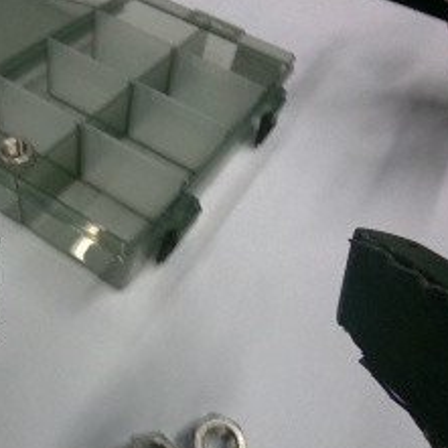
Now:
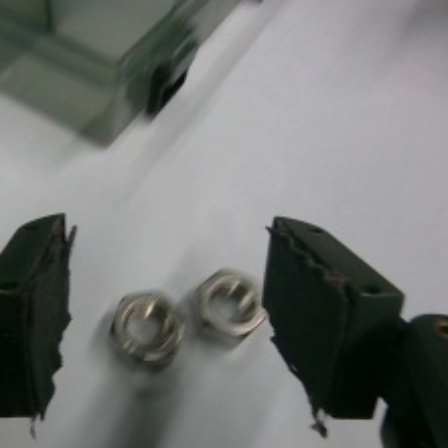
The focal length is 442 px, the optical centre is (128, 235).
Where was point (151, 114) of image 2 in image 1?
[160, 261]
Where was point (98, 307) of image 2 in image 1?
[111, 440]
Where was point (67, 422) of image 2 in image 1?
out of view
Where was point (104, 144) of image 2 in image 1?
[120, 288]
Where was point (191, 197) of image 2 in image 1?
[191, 338]
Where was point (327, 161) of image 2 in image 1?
[307, 305]
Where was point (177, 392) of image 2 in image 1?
out of view
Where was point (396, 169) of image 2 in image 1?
hidden
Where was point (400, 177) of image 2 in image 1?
hidden
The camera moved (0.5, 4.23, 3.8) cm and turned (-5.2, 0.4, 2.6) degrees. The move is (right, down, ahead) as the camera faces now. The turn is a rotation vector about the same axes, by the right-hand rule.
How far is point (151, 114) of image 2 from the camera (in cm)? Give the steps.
Same point in image 1: (160, 261)
Lens distortion: small
Corrected for the turn = (160, 261) rotated by (5.2, -0.4, -2.6) degrees = (157, 219)
Disparity in y = 219 - 114 = 105 px
Pixels from centre = 219 - 235 = -16 px
Depth = (focal length * move down - pixels from centre * move ahead) / disparity = (442 * 4.23 - (-16) * 3.8) / 105 = (1869.66 - (-60.8)) / 105 = 1930.46 / 105 = 18.4 cm
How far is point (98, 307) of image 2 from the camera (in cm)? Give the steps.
Same point in image 1: (111, 440)
Lens distortion: small
Corrected for the turn = (111, 440) rotated by (5.2, -0.4, -2.6) degrees = (117, 394)
Disparity in y = 394 - 307 = 87 px
Pixels from centre = 394 - 235 = 159 px
Depth = (focal length * move down - pixels from centre * move ahead) / disparity = (442 * 4.23 - 159 * 3.8) / 87 = (1869.66 - 604.2) / 87 = 1265.46 / 87 = 14.5 cm
